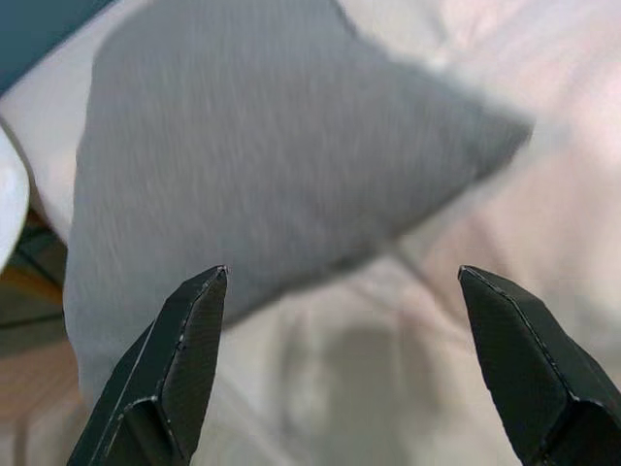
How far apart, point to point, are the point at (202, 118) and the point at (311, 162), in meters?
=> 0.081 meters
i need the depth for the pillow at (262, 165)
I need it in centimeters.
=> 20.6 centimeters
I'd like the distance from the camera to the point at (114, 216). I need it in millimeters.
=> 234 millimeters
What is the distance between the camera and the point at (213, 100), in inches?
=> 9.3 inches
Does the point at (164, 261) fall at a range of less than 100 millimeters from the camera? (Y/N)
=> N
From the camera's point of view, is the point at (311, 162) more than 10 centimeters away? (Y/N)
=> Y
